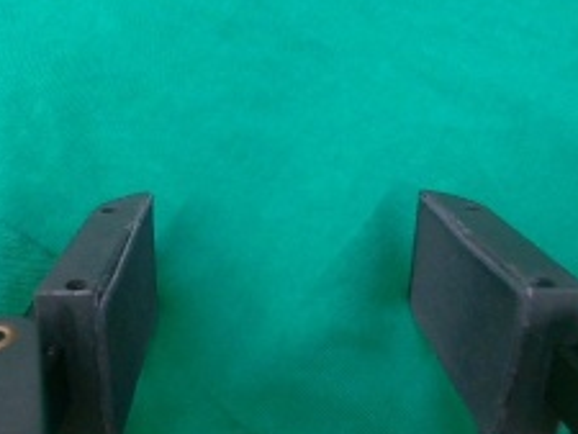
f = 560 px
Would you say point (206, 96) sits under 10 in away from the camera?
Yes.
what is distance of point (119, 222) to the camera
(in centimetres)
Approx. 8.6 cm.
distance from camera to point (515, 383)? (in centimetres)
Approx. 7.3 cm.
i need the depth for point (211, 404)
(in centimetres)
Approx. 10.6 cm.
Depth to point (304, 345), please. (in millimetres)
Approx. 110 mm.
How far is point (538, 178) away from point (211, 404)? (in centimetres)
Approx. 8.4 cm.
